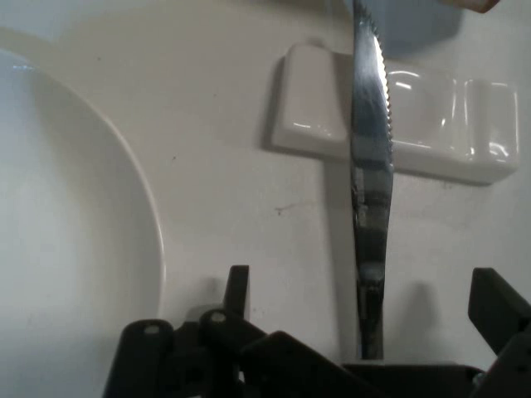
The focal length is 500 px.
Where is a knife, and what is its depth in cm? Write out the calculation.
Position in the image: (371, 159)
Opposite edges: (351, 179), (392, 179)
Size in the image = 392 - 351 = 41 px
True size ≈ 1.7 cm
Depth = focal length * true size / size in the image = 500 * 1.7 / 41 = 20.7 cm
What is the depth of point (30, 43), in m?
0.219
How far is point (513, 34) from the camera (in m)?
0.241
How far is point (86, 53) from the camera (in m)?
0.221
